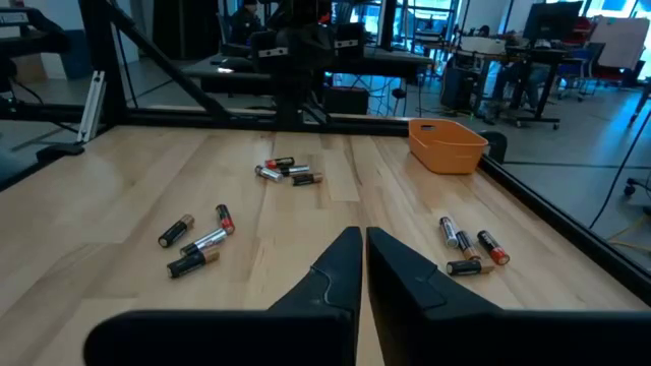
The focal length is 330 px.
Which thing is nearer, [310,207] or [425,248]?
[425,248]

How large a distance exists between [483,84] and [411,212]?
461.5cm

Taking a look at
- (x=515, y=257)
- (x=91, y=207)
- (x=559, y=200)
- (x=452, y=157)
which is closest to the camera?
(x=515, y=257)

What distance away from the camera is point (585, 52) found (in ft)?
15.854

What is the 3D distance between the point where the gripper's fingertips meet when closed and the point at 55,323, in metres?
0.280

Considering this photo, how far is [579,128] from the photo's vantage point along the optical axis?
4283mm

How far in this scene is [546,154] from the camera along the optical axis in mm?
3305

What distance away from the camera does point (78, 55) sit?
4369mm

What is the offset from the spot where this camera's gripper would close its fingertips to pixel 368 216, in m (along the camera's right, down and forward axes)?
(0.042, 0.022, 0.323)

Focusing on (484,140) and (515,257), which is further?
(484,140)

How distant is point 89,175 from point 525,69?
476.5cm

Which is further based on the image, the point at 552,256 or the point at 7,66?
the point at 7,66

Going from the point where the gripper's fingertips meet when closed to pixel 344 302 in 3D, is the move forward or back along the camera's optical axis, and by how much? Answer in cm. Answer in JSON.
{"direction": "back", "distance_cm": 4.9}

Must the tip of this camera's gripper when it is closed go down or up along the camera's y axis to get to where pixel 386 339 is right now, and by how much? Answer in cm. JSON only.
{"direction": "down", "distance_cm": 1.9}

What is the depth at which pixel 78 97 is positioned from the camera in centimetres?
361.7

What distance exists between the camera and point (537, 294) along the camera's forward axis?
32.1cm

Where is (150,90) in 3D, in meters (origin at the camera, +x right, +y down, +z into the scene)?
(-2.167, -1.142, 3.988)

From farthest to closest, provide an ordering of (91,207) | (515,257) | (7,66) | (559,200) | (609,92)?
1. (609,92)
2. (559,200)
3. (7,66)
4. (91,207)
5. (515,257)

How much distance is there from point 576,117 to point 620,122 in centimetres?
57.3

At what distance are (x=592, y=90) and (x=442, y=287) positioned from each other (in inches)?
286.11

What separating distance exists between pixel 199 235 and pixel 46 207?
202mm

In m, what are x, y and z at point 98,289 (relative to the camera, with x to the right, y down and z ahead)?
(-0.202, 0.092, 0.288)

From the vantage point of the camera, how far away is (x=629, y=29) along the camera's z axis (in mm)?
4651

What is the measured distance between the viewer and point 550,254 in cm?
38.5

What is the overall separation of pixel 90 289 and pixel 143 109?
0.553 meters

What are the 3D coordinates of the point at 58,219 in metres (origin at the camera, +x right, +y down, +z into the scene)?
(-0.310, 0.039, 0.376)

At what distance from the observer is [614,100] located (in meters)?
5.463
